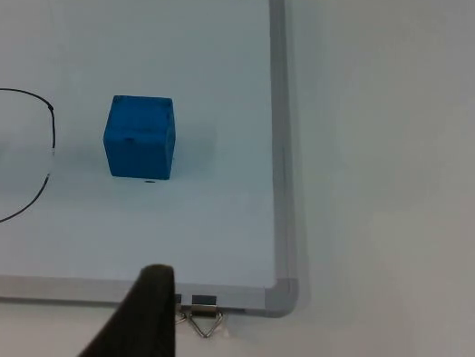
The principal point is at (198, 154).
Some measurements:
Input: Estimate the camera-relative 3D coordinates of the drawn circle. Units: m. Axes: x forward, y right, z down.
Output: (0.471, -0.164, 0.019)
